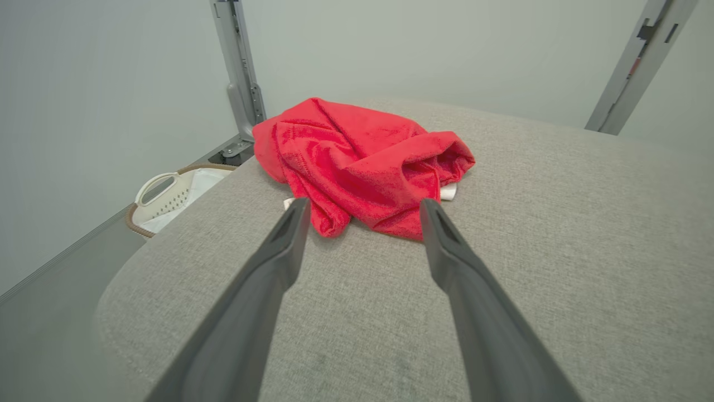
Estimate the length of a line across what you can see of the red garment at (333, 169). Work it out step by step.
Real span ≈ 18.5 cm
Edge pixels: (255, 152), (439, 192)
Apparent span = √((439 − 255)² + (192 − 152)²) = 188 px
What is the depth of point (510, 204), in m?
0.250
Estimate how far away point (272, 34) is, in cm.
79.7
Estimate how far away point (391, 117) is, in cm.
28.8
